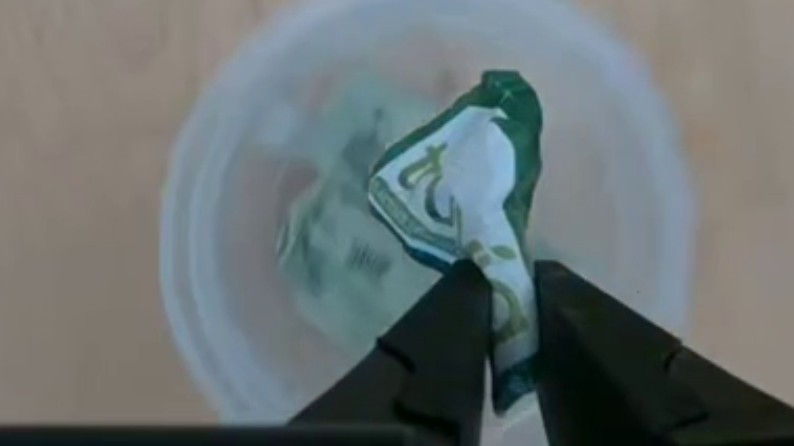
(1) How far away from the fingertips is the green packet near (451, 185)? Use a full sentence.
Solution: The gap between the jaw tips and the green packet near (451, 185) is about 2 centimeters.
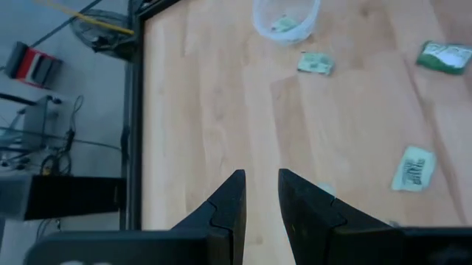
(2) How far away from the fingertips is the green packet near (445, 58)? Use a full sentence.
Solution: The gap between the jaw tips and the green packet near (445, 58) is about 32 centimeters.
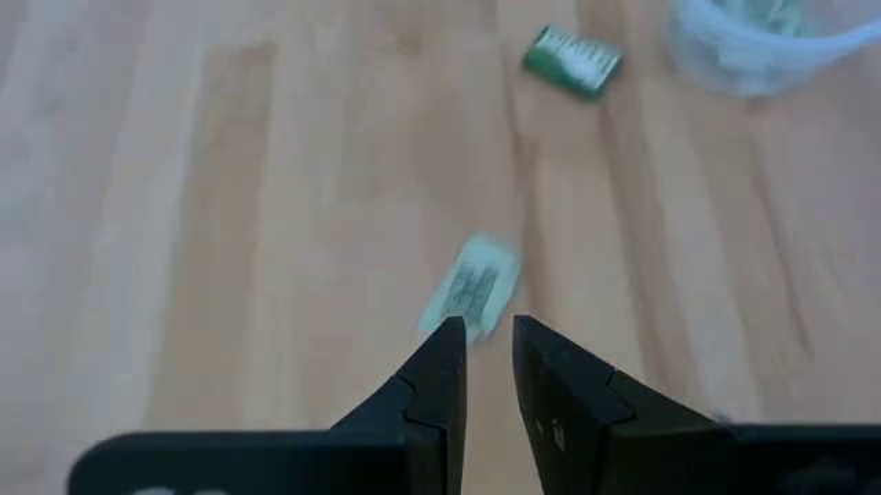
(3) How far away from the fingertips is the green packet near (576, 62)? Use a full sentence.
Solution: The gap between the jaw tips and the green packet near (576, 62) is about 20 centimeters.
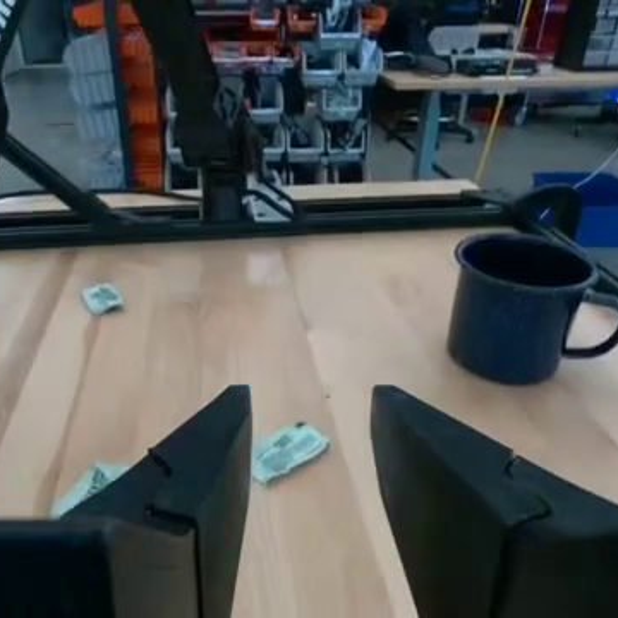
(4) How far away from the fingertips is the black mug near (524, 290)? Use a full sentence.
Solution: The gap between the jaw tips and the black mug near (524, 290) is about 33 centimeters.
